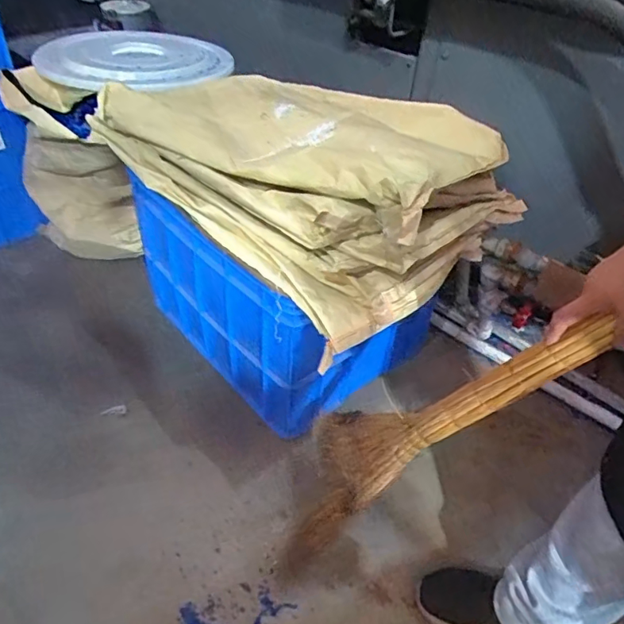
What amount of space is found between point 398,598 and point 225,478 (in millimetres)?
388

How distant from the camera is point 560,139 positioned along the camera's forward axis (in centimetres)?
106.7

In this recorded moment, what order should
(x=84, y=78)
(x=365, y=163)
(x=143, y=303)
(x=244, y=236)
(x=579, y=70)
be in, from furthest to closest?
(x=143, y=303) > (x=84, y=78) > (x=579, y=70) > (x=244, y=236) > (x=365, y=163)

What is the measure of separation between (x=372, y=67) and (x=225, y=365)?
2.823ft

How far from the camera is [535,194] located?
3.516 ft

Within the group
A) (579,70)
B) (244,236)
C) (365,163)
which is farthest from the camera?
(579,70)

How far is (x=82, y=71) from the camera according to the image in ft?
4.122

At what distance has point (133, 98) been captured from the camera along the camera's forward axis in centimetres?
103.2

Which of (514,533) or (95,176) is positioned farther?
(95,176)

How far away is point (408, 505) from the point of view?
3.350 feet

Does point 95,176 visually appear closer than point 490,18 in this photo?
No

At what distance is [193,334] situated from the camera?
1.241 meters

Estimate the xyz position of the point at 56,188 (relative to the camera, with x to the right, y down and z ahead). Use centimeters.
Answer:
(-68.6, -33.2, 137.8)

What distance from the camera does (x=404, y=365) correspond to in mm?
1316

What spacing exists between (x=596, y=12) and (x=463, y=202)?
47.6 cm

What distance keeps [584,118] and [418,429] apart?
76.2cm

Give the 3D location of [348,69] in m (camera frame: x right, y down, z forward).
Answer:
(0.100, -0.655, 1.386)

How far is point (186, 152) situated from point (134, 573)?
73.6 cm

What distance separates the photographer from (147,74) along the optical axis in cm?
126.2

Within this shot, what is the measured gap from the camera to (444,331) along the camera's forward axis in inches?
53.00

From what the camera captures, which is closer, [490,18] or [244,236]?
[244,236]

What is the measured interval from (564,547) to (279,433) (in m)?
0.571

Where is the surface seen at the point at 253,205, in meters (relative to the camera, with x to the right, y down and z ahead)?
(-0.096, -0.176, 0.843)
